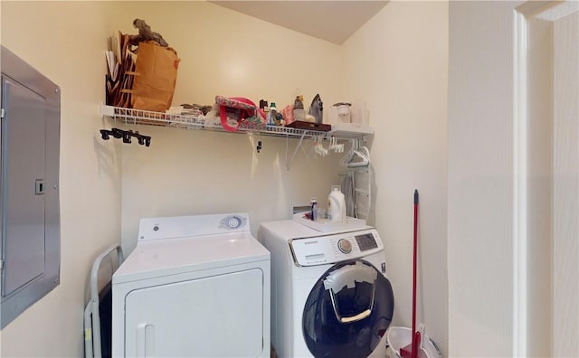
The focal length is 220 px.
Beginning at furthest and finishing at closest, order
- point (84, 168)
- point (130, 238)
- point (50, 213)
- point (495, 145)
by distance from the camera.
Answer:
point (130, 238), point (84, 168), point (50, 213), point (495, 145)

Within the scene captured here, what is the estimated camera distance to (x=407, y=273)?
162cm

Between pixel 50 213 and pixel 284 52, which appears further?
pixel 284 52

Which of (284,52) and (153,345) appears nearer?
(153,345)

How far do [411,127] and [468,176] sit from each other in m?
1.33

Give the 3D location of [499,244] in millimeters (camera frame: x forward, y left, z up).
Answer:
(381, -360, -112)

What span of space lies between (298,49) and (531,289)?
232 cm

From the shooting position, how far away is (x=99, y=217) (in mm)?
1174

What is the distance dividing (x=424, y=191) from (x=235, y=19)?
2.03 meters

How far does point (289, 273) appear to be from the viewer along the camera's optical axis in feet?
4.14

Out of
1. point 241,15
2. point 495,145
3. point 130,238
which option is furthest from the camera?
point 241,15

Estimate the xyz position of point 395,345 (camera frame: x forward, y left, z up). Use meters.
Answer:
(1.55, -0.74, -1.16)

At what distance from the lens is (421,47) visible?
153 centimetres

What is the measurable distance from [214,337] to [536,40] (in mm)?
1475

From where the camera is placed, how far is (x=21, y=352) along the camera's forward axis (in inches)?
24.1

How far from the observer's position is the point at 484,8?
1.38ft

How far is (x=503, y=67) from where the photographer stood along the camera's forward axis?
38 cm

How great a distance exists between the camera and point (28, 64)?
645mm

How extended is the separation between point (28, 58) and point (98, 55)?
62 centimetres

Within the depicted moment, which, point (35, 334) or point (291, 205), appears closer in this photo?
point (35, 334)

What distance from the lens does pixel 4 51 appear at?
0.56m

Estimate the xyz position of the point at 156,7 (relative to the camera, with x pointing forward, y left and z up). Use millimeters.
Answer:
(1648, 979, 1267)

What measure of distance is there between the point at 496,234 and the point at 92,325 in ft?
5.05
